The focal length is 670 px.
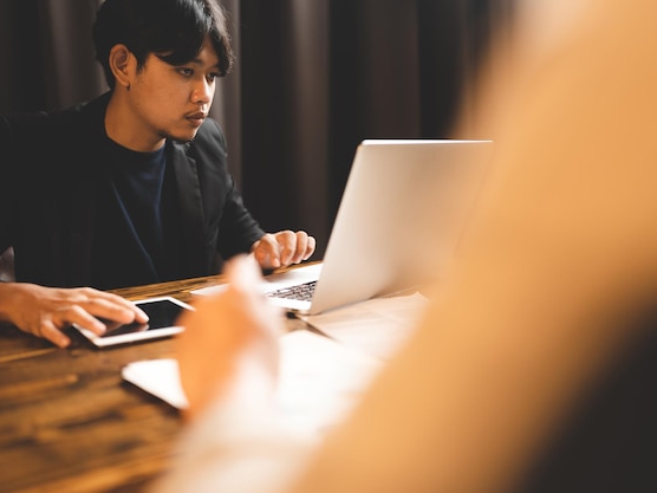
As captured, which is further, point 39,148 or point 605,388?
point 39,148

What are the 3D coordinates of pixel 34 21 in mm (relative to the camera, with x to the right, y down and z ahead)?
(-854, -653, 1927)

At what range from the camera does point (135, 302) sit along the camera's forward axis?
1136 millimetres

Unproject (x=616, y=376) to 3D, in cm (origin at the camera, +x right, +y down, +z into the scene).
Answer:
(13, 6, 29)

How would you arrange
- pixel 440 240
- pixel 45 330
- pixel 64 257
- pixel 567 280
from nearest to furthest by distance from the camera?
1. pixel 567 280
2. pixel 45 330
3. pixel 440 240
4. pixel 64 257

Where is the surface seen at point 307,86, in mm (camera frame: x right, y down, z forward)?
(-76, -582, 2433)

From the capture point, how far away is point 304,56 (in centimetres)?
241

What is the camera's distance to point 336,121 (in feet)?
8.70

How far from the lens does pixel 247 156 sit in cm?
245

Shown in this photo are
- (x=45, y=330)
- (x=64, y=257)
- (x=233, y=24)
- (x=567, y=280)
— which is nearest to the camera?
(x=567, y=280)

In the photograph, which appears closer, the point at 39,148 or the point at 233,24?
the point at 39,148

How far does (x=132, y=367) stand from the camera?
0.80m

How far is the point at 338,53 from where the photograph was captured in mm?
2630

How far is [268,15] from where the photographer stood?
2380 mm

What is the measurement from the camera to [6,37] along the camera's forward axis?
1.90 meters

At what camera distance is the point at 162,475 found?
561 mm

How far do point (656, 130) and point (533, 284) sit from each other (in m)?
0.08

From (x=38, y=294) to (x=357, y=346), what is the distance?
494mm

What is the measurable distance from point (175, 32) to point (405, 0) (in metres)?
1.27

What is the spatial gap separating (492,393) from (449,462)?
0.12 feet

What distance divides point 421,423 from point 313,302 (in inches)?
29.3

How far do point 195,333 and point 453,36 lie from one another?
8.58 feet
